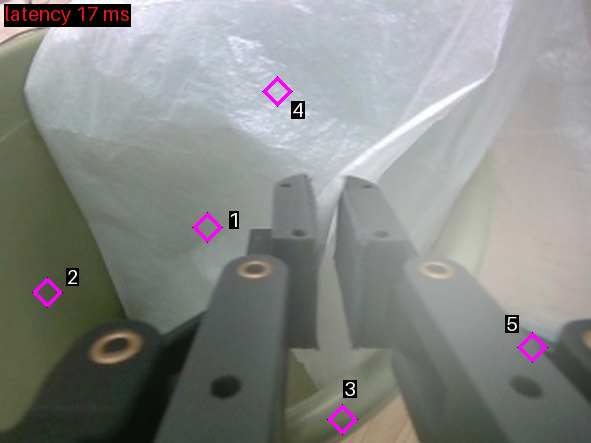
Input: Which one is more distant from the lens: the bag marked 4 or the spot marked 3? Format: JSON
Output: {"estimate": "bag marked 4"}
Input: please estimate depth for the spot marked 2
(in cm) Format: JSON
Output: {"estimate_cm": 20.0}
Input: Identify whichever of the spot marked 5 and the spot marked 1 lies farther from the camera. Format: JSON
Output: {"estimate": "spot marked 1"}
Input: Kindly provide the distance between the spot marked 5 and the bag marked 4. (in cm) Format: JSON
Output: {"estimate_cm": 12.2}
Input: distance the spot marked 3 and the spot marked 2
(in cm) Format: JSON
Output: {"estimate_cm": 17.7}
